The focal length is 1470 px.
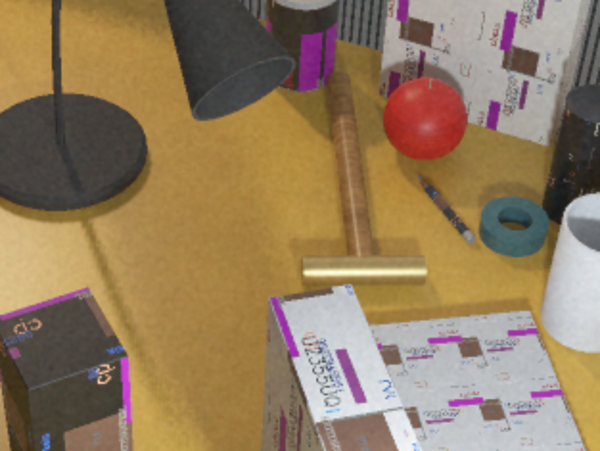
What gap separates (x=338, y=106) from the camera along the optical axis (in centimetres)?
148.6

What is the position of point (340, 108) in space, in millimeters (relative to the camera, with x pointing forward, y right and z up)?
(1483, 40, 117)

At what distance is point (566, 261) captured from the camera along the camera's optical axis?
1244mm

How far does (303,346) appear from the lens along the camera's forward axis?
1.01 metres

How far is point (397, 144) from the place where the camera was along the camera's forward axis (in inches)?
56.69

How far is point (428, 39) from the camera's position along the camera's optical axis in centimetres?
147.1

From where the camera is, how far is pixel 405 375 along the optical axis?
123.1 cm

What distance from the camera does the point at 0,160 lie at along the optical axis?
141.2 centimetres

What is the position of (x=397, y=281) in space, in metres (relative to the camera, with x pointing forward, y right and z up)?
(1.325, 0.087, -0.050)

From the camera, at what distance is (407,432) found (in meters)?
0.96

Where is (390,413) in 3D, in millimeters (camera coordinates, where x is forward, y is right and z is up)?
(974, 60, -125)

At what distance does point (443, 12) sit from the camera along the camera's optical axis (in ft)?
4.74
